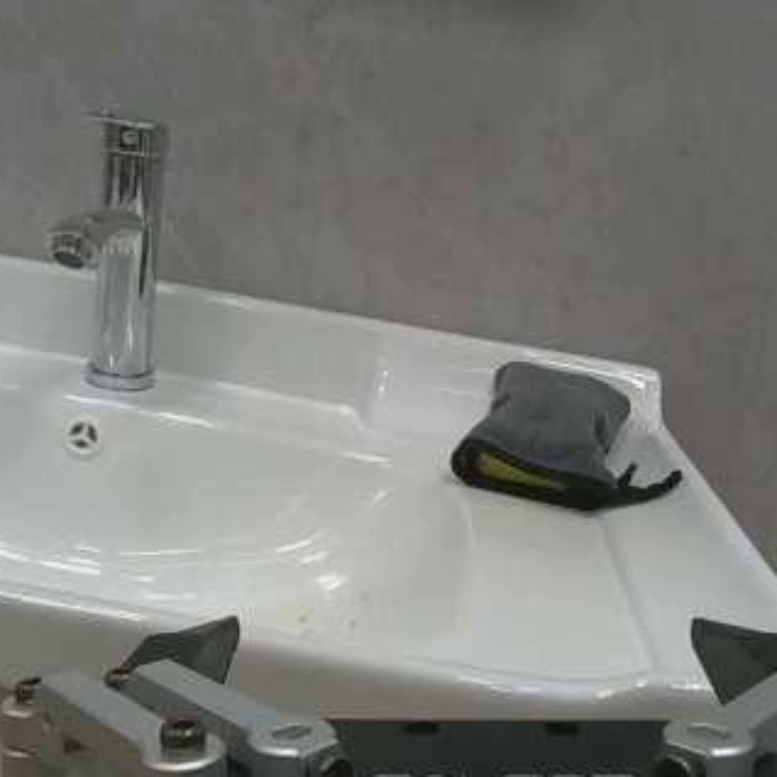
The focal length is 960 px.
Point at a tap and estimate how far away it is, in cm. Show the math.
Pixel: (116, 238)
Edges: (97, 384), (111, 115)
Size in the image = sqrt((111 - 97)^2 + (384 - 115)^2) = 269 px
True size ≈ 19.1 cm
Depth = focal length * true size / size in the image = 960 * 19.1 / 269 = 68.2 cm
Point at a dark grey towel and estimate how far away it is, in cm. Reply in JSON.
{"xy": [543, 441], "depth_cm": 60.2}
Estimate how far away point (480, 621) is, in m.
0.433
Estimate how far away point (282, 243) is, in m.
0.747
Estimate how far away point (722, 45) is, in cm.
69.8
